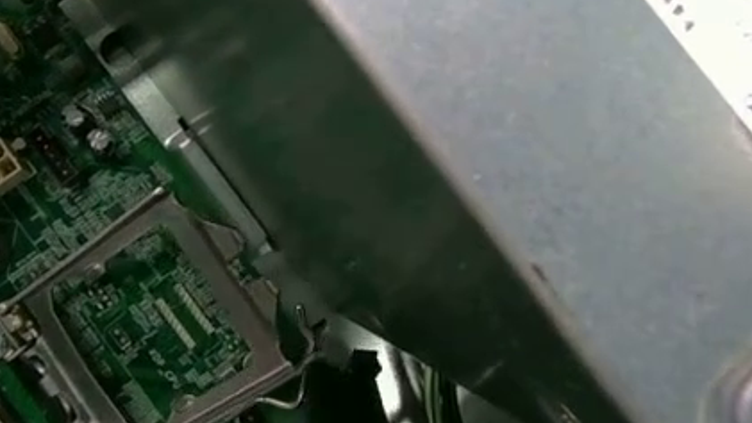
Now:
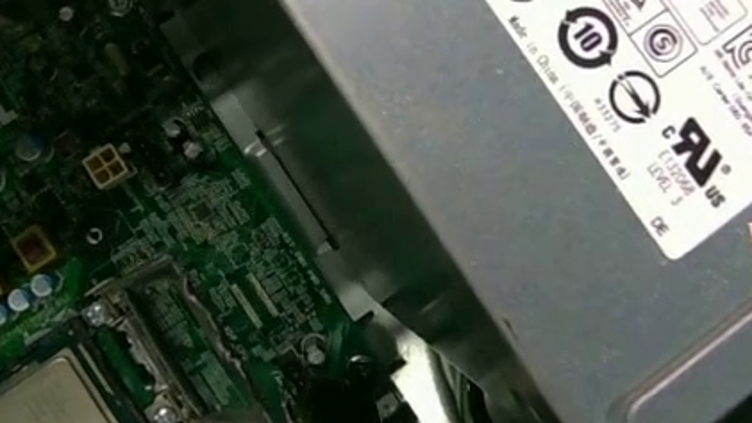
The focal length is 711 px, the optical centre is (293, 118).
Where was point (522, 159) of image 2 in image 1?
[539, 11]
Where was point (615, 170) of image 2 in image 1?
[680, 24]
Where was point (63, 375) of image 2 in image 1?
out of view
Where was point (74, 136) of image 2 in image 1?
out of view
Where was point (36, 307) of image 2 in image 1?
out of view
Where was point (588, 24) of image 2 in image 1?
out of view
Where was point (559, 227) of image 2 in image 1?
[606, 114]
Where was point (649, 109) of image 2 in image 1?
out of view
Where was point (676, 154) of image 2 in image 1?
out of view
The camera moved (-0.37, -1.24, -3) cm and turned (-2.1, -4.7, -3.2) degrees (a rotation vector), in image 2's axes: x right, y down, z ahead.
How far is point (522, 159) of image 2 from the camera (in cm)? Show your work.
Match in image 1: (539, 11)
Lens distortion: small
Without the rotation = (539, 11) rotated by (2.1, 4.7, 3.2) degrees = (615, -4)
Shift in y = -4 - 159 = -163 px
Pixels from centre = -4 - 118 = -122 px
Depth = (focal length * move down - pixels from centre * move ahead) / shift = (711 * (-1.24) - (-122) * (-3)) / (-163) = (-881.64 - 366) / (-163) = -1247.64 / (-163) = 7.7 cm
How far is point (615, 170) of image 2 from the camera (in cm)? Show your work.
Match in image 1: (680, 24)
Lens distortion: small
Without the rotation = (680, 24) rotated by (2.1, 4.7, 3.2) degrees = (767, 17)
Shift in y = 17 - 170 = -153 px
Pixels from centre = 17 - 118 = -101 px
Depth = (focal length * move down - pixels from centre * move ahead) / shift = (711 * (-1.24) - (-101) * (-3)) / (-153) = (-881.64 - 303) / (-153) = -1184.64 / (-153) = 7.7 cm
